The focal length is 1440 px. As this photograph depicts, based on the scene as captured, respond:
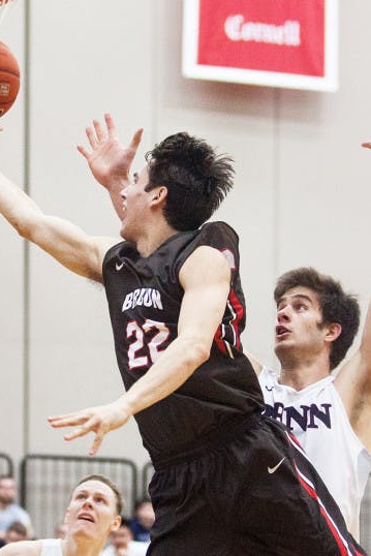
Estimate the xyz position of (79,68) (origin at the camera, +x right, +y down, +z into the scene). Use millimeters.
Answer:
(-1159, -2274, 15866)

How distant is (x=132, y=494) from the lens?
15.2 metres

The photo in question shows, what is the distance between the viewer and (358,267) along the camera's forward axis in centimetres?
1673

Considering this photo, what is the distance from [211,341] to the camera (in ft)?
14.9

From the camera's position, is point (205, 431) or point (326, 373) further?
point (326, 373)

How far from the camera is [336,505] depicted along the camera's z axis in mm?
4945

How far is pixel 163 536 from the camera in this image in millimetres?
4829

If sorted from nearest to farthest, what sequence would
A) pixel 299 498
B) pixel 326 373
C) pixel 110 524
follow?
pixel 299 498
pixel 326 373
pixel 110 524

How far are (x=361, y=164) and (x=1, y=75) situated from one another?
10.9 m

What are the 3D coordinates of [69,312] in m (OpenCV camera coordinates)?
(-1.25, 0.37, 15.53)

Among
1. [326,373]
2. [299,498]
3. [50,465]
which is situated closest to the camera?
[299,498]

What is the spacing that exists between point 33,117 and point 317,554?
1134cm

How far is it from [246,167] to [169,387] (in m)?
12.1

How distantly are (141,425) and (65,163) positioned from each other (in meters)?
10.9

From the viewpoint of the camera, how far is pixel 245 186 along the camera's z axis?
53.4 ft

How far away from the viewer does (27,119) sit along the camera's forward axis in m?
15.5

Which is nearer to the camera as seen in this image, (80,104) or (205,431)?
(205,431)

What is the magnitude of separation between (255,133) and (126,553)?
240 inches

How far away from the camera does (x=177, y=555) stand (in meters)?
4.77

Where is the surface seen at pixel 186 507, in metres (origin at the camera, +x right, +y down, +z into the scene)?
(0.00, 0.77, 4.79)

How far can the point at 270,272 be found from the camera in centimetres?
1634

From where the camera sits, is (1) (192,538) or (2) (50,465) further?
(2) (50,465)

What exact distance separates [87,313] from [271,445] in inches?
428
